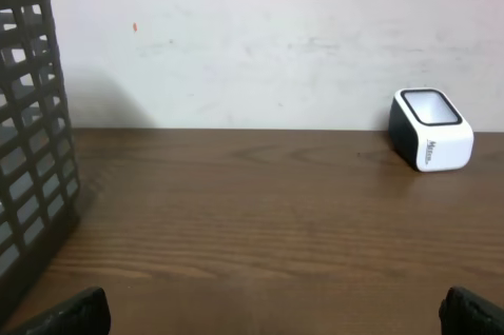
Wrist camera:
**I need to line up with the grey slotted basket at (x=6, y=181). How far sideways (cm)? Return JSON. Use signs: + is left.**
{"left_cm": 19.9}

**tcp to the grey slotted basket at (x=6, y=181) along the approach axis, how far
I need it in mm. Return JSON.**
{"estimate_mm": 160}

